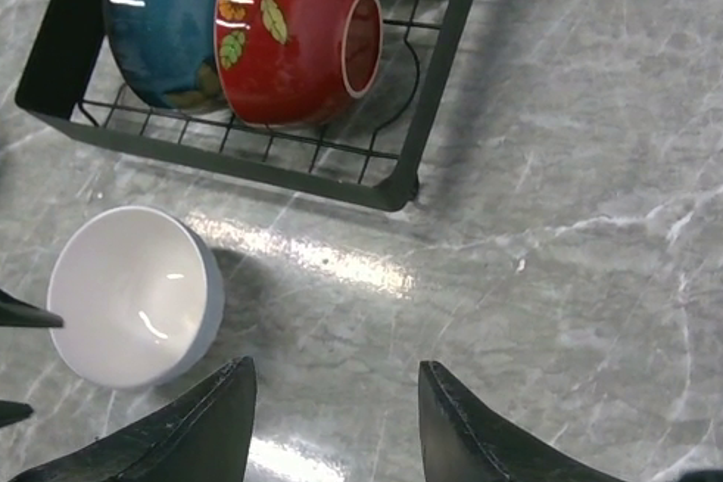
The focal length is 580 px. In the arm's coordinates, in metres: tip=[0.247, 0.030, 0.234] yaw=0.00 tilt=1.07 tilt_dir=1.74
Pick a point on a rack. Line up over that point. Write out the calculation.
Rack: at (361, 159)
Spot straight below the gripper: (454, 389)
Offset right in the image ≈ -0.059 m
Offset up in the image ≈ 0.157 m
Image right, in the arm's axes = (cos(yaw), sin(yaw)) = (cos(0.00), sin(0.00)) = (1.000, 0.000)
Image up, in the arm's axes = (-sin(yaw), cos(yaw)) = (0.000, 1.000)
Move = offset right × image right + offset up × image up = -0.059 × (1.000, 0.000) + 0.157 × (0.000, 1.000) = (-0.059, 0.157) m
Goal = tip + move = (0.247, 0.030) + (-0.059, 0.157) = (0.188, 0.187) m
Distance to move = √((-0.059)² + 0.157²) = 0.168 m
Lined up before moving (within 0.02 m)? 0.168 ≥ 0.02, so no
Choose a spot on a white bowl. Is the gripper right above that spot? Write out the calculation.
White bowl: at (134, 288)
Spot straight below the gripper: (454, 389)
Offset right in the image ≈ -0.238 m
Offset up in the image ≈ 0.077 m
Image right, in the arm's axes = (cos(yaw), sin(yaw)) = (cos(0.00), sin(0.00)) = (1.000, 0.000)
Image up, in the arm's axes = (-sin(yaw), cos(yaw)) = (0.000, 1.000)
Move = offset right × image right + offset up × image up = -0.238 × (1.000, 0.000) + 0.077 × (0.000, 1.000) = (-0.238, 0.077) m
Goal = tip + move = (0.247, 0.030) + (-0.238, 0.077) = (0.009, 0.107) m
Distance to move = √((-0.238)² + 0.077²) = 0.250 m
Lined up (within 0.02 m)? 0.250 ≥ 0.02, so no
